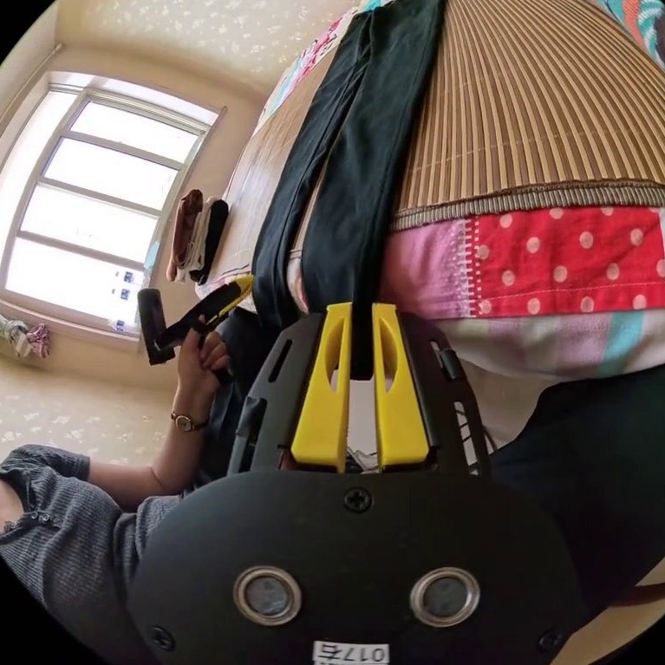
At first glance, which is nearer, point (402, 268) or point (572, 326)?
point (572, 326)

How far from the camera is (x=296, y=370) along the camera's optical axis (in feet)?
0.28

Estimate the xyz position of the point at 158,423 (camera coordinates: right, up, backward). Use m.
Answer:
(-0.973, -0.513, -1.121)

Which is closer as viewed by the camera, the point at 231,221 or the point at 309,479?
the point at 309,479

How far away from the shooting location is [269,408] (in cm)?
7.5

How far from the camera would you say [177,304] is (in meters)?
1.54

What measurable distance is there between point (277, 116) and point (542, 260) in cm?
102.2

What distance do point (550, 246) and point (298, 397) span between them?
0.443 ft

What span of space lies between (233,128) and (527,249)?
2175mm

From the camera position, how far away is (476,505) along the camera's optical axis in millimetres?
41

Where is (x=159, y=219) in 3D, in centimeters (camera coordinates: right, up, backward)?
(-128.0, 78.2, -141.5)

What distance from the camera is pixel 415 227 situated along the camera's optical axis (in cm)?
14.1

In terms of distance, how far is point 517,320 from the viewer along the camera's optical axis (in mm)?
105

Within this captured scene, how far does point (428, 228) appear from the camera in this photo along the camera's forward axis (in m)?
0.13

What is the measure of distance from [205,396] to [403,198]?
1.233ft

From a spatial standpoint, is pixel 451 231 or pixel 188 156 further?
pixel 188 156

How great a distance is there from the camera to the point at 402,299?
15.5 centimetres

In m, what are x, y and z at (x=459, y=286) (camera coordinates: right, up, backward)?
(0.073, 0.026, -0.126)

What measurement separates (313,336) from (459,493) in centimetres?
7.5

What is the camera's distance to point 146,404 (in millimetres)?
1268

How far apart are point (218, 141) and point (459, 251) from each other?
81.66 inches

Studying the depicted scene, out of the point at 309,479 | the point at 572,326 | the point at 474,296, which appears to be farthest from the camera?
the point at 474,296

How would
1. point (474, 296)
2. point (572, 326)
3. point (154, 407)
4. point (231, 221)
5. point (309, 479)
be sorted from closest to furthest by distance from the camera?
point (309, 479) → point (572, 326) → point (474, 296) → point (231, 221) → point (154, 407)
